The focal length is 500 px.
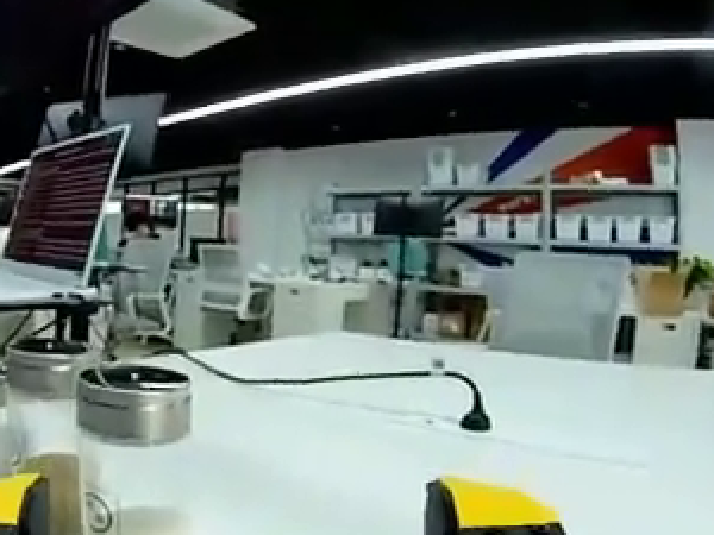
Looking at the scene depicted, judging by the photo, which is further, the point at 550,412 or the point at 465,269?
the point at 465,269

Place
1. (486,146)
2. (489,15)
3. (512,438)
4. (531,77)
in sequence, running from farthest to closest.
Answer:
(486,146) → (531,77) → (489,15) → (512,438)

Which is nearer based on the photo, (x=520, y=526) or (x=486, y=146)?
(x=520, y=526)

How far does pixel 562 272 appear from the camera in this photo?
1504mm

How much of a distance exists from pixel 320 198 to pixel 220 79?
1.870 metres

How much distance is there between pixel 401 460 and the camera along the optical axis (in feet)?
1.466

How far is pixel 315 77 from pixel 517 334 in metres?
3.272

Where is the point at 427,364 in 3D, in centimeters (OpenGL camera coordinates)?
(13.6, -18.2, -93.0)

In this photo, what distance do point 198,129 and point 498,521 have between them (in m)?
5.702

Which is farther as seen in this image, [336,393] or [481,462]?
[336,393]

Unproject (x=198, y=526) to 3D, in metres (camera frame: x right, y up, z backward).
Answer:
(-0.095, -0.172, -0.285)

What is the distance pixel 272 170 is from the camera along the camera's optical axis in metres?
5.866

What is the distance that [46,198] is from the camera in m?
0.713

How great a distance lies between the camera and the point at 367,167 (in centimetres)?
581.3

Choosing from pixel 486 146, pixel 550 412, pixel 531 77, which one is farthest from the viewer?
pixel 486 146

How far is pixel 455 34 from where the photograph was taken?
3.606m

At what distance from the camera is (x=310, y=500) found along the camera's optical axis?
34.9cm

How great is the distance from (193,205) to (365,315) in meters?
2.584

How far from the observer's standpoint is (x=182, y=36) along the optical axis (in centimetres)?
314.4

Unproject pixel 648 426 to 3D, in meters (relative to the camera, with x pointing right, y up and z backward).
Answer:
(0.388, -0.199, -0.545)

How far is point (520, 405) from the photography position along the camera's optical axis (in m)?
0.659

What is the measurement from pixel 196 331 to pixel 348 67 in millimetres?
2652

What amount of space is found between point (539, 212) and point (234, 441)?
5.009 m
